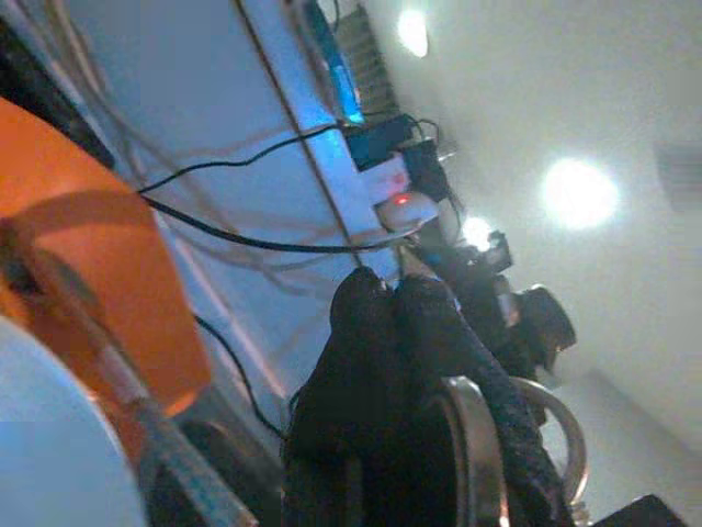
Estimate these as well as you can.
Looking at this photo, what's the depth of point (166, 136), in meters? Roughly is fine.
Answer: 0.40 m
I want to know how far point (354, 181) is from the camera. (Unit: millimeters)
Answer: 451 mm
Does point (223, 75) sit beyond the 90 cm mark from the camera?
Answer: no
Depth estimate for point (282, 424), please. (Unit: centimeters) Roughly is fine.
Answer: 58 cm
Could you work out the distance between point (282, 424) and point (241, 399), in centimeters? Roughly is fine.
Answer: 8 cm
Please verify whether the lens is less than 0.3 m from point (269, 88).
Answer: no
